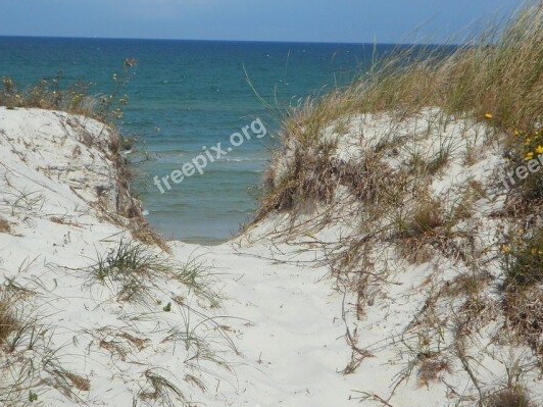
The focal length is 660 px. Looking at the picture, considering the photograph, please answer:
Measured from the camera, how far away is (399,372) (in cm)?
410

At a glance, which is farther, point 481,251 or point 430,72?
point 430,72

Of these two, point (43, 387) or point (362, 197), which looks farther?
point (362, 197)

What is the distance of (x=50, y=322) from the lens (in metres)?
3.83

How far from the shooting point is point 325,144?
6206mm

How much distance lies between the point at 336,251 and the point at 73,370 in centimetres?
250

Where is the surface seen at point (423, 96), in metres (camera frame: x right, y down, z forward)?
(1.45, -1.03, 6.37)

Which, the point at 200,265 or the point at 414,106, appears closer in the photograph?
the point at 200,265

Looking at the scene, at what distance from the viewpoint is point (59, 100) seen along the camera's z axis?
7.56m

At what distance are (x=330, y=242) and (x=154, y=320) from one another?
1935 millimetres

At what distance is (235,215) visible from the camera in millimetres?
10710

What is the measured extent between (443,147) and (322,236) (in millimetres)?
1272

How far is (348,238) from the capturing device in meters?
5.49

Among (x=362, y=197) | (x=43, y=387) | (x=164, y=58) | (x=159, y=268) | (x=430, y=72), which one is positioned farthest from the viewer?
(x=164, y=58)

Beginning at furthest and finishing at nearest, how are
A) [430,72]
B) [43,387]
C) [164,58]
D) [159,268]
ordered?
[164,58], [430,72], [159,268], [43,387]

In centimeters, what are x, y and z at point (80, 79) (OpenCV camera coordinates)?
(-259, -168, 876)

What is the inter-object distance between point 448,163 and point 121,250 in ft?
9.03

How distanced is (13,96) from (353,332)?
4.72 meters

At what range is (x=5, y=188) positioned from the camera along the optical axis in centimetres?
514

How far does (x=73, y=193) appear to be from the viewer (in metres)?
6.10

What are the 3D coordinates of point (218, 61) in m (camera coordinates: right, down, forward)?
(-5.00, -13.49, 62.19)

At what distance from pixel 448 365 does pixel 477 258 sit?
925 millimetres

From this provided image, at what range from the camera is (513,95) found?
5644 mm
